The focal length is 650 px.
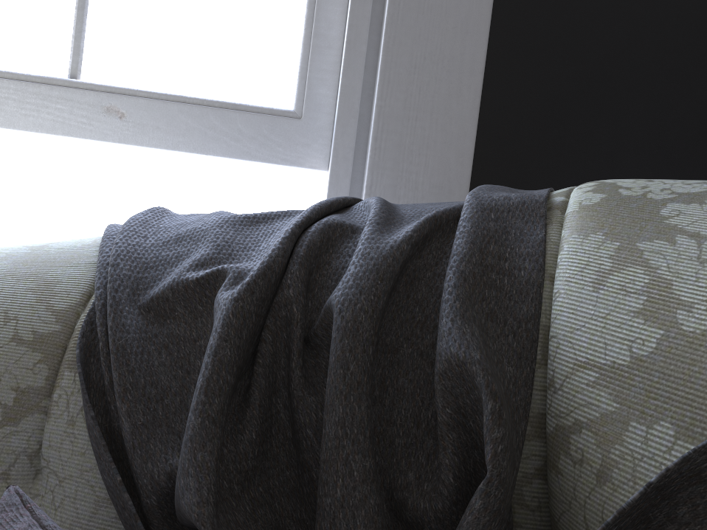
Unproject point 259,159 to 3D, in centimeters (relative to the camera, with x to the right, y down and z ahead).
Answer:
(-17, -19, 117)

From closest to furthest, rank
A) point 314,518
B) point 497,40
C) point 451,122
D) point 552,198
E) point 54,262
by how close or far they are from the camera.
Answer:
point 314,518 < point 552,198 < point 54,262 < point 451,122 < point 497,40

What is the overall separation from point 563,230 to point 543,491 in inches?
7.6

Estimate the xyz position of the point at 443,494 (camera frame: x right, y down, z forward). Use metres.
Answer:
(0.06, 0.15, 0.42)

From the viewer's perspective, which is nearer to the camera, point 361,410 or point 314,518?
point 361,410

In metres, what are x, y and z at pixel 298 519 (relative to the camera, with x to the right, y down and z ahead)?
(-0.04, 0.19, 0.48)

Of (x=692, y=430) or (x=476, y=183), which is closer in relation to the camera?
(x=692, y=430)

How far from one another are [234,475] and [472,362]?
19cm

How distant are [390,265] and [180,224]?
272mm

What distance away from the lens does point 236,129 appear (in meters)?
1.17

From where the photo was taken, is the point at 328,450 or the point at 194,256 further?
the point at 194,256

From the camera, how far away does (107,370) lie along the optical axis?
0.51 metres

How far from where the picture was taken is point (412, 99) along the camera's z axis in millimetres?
1108

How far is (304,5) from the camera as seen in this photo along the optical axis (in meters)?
1.20

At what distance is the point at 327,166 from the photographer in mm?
1181

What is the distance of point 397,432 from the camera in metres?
0.46

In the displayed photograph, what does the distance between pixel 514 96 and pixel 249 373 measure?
3.11ft

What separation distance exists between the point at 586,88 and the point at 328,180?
1.80ft

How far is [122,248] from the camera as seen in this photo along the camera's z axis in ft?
1.98

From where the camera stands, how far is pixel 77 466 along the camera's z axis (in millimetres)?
502

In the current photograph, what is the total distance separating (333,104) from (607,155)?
0.55 m

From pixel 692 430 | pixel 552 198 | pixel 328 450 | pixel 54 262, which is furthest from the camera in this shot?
pixel 54 262

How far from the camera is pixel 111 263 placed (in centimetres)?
58
